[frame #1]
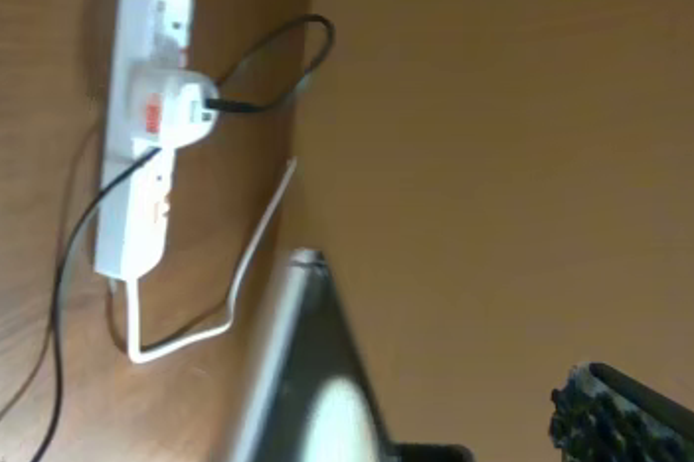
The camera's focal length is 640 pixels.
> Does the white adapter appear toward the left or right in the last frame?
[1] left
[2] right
[1] left
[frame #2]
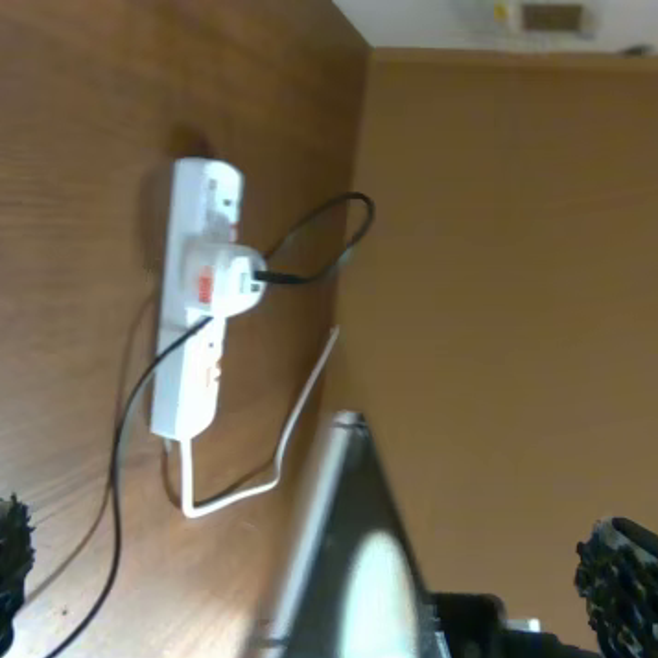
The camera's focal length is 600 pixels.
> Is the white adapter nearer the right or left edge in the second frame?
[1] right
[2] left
[2] left
